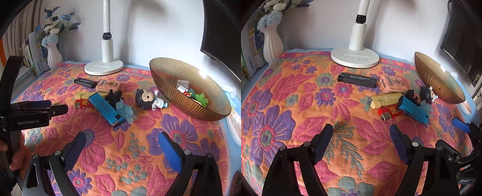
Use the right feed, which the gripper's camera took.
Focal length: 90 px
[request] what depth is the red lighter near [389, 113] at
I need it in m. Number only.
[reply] 0.145
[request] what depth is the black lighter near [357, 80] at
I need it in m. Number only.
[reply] 0.186
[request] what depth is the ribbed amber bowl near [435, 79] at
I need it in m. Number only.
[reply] 0.177
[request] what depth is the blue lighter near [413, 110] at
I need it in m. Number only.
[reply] 0.148
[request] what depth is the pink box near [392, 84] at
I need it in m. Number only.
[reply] 0.185
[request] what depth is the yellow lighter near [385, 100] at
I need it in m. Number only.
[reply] 0.161
